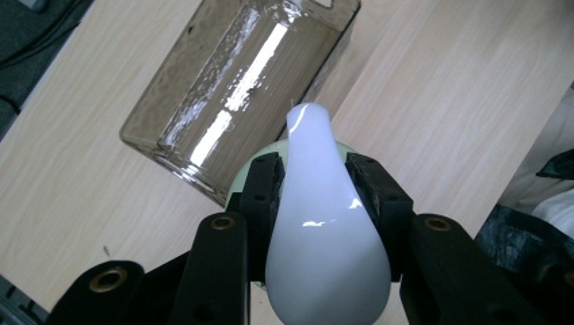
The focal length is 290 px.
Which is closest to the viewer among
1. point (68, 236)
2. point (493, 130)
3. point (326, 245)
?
point (326, 245)

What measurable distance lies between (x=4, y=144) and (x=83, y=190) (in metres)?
0.138

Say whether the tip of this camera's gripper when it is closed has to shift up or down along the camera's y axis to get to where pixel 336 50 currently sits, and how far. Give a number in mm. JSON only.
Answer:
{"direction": "up", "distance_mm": 132}

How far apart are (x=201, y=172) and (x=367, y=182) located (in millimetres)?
327

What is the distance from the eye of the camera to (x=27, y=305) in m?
1.048

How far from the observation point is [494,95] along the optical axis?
1.193ft

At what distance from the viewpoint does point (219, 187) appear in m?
0.370

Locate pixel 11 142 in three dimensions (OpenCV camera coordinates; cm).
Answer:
(-39.2, -2.8, 41.5)

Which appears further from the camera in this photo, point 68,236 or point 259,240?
point 68,236

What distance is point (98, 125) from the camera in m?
0.406

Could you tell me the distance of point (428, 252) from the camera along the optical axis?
6.3 centimetres

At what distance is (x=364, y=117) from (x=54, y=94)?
43.4 cm

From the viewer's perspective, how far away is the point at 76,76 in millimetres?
415

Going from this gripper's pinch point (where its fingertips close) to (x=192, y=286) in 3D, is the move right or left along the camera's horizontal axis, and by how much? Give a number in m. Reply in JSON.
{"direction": "left", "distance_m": 0.027}

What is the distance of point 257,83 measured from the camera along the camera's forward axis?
39.0 centimetres

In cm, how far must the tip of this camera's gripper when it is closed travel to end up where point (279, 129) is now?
27.5

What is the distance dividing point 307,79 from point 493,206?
0.278 metres

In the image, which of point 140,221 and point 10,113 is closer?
point 140,221

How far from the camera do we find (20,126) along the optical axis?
0.416 meters

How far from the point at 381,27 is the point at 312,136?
33.1 cm

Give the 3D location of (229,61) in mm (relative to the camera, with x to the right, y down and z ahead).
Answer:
(-78, -136, 394)

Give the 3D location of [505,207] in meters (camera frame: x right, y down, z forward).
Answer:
(0.263, 0.054, 0.351)

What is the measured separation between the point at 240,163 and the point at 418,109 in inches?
9.37

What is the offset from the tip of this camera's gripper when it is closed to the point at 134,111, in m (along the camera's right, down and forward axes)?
(-0.177, -0.063, 0.207)

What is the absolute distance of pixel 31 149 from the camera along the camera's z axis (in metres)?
0.411

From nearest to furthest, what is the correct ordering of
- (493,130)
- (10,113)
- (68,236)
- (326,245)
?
(326,245) < (493,130) < (68,236) < (10,113)
